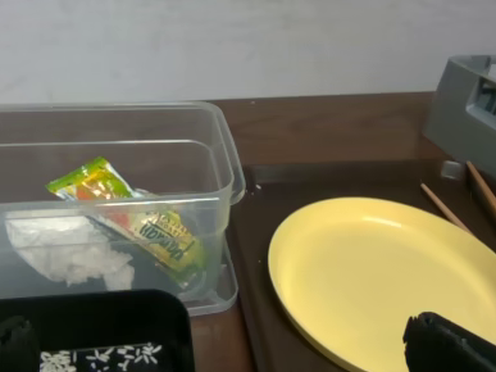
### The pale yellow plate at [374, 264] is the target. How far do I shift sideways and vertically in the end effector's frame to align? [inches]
Aligning the claw with the pale yellow plate at [374, 264] in the end effector's frame takes 5.0 in to the right and 5.1 in down.

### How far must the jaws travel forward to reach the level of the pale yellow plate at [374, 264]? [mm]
205 mm or so.

